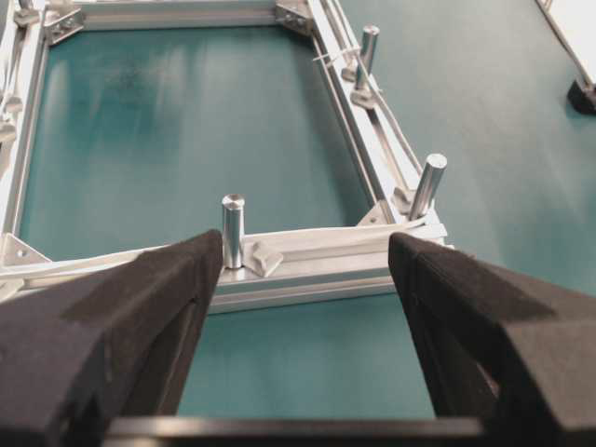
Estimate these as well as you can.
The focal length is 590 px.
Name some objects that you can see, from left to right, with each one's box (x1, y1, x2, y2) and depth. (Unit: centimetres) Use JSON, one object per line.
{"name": "aluminum frame", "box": [0, 0, 447, 313], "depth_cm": 42.5}
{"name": "metal cylindrical peg", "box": [222, 194, 245, 269], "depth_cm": 31.3}
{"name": "white cable", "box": [332, 0, 423, 174], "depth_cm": 47.4}
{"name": "metal cylindrical peg", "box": [356, 25, 380, 89], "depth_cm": 44.7}
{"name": "metal cylindrical peg", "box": [408, 154, 447, 221], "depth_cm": 34.6}
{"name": "black plastic part", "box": [567, 81, 596, 115], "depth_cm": 53.1}

